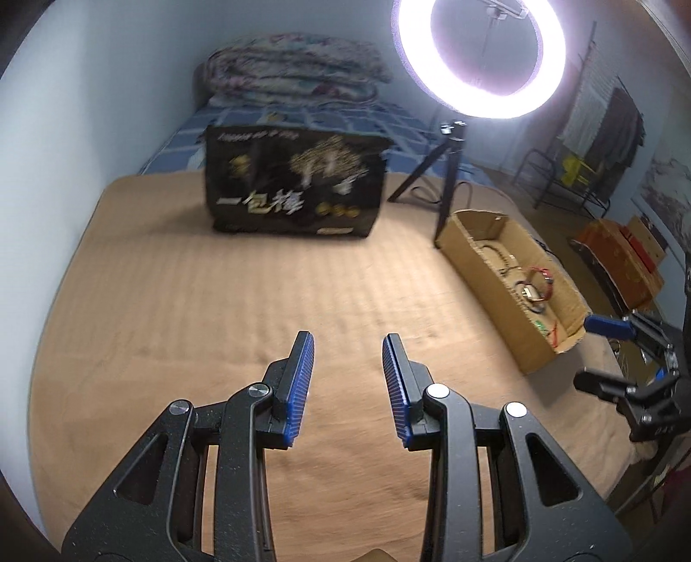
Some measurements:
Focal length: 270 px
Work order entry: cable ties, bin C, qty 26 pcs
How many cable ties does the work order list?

The work order lists 26 pcs of cable ties.

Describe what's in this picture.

A black gripper with blue finger pads points at a brown-covered table holding a black printed package, a lit ring light on a tripod and an open cardboard box, with a bed behind.

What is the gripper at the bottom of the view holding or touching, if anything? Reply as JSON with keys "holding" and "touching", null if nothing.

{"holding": null, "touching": null}

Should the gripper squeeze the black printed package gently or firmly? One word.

Gently

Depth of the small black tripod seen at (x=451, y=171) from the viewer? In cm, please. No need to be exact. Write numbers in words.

Thirty-seven centimetres.

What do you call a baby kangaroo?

A joey

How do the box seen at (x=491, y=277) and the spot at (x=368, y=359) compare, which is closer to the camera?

The spot at (x=368, y=359).

